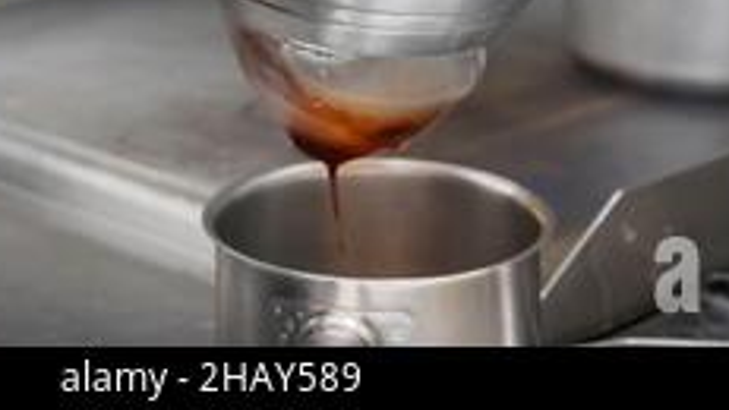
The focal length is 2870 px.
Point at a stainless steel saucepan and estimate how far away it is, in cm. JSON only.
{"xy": [380, 260], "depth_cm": 142.2}
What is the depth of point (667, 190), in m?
1.561
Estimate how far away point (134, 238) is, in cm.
162.8
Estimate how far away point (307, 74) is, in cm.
131.6
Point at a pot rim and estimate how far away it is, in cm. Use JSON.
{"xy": [392, 165], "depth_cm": 139.9}
